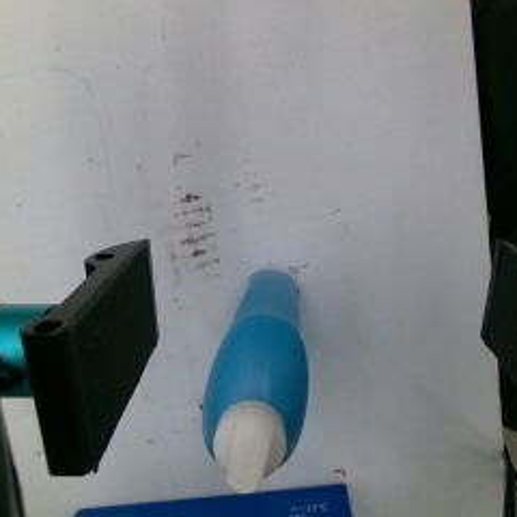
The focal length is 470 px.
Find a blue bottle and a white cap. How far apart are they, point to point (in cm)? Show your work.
Blue bottle: pixel (255, 397), depth ≈ 22.2 cm
White cap: pixel (250, 438), depth ≈ 20.4 cm
Difference in the image plane ≈ 1.3 cm
Depth difference = 22.2 - 20.4 = 1.8 cm
Total distance = sqrt(difference in the image plane^2 + depth difference^2) = sqrt(1.3^2 + 1.8^2) = 2.2 cm
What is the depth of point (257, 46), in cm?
36.3
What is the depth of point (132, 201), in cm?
38.3
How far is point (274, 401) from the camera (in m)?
0.222
